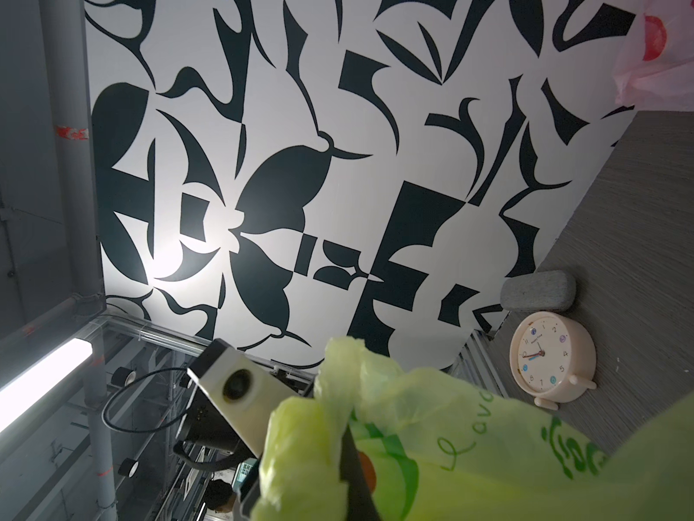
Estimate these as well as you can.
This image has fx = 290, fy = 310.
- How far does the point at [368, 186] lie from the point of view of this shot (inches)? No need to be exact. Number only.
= 23
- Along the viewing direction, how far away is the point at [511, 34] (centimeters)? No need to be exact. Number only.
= 49
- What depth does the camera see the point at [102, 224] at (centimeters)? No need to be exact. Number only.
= 65
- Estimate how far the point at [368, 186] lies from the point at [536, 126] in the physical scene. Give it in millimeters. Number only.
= 318
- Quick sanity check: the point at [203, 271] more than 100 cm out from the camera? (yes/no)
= No
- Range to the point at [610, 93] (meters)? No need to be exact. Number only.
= 0.51
